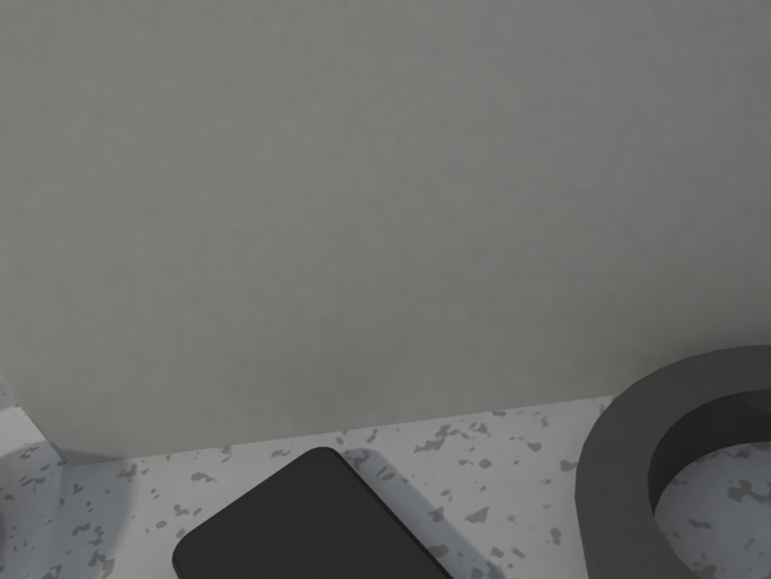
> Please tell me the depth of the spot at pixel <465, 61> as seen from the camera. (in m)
approximately 0.193 m
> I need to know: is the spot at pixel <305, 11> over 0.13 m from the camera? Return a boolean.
true
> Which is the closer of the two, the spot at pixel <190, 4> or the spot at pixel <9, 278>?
the spot at pixel <190, 4>
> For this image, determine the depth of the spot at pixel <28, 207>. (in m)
approximately 0.233 m
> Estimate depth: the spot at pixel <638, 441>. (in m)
approximately 0.213 m
